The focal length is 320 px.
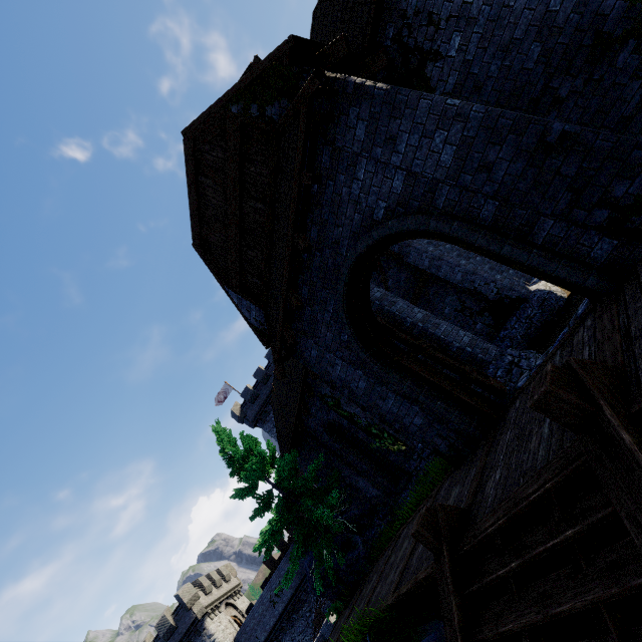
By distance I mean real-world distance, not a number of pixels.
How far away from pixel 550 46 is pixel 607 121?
167 cm

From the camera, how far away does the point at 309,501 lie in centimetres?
1340

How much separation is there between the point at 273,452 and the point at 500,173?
47.3 feet

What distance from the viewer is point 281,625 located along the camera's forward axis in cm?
3145

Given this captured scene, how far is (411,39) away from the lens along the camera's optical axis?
6.80 metres

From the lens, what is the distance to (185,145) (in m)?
7.89

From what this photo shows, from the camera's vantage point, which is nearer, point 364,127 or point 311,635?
point 364,127

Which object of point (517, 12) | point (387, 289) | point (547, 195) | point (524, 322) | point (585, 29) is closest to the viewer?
point (547, 195)

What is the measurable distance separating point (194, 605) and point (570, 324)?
42169mm

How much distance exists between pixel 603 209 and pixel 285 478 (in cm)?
1397

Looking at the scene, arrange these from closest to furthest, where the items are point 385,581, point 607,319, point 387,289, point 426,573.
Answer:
point 607,319
point 426,573
point 385,581
point 387,289

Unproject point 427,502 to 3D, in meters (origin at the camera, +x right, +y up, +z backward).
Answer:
(2.82, -4.78, -8.47)

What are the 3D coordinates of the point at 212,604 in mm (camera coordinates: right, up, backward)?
(-11380, -29629, -33562)

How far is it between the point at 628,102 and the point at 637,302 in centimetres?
449

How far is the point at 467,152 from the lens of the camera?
449 centimetres

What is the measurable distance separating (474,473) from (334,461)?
36.3 feet

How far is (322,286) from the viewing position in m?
7.26

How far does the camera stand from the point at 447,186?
4.87m

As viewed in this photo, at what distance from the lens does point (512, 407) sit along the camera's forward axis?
5734mm

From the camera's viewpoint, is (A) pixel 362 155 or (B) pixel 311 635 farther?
(B) pixel 311 635

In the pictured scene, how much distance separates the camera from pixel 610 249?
407 centimetres

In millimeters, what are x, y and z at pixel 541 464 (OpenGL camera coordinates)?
(2279, -1490, -3322)
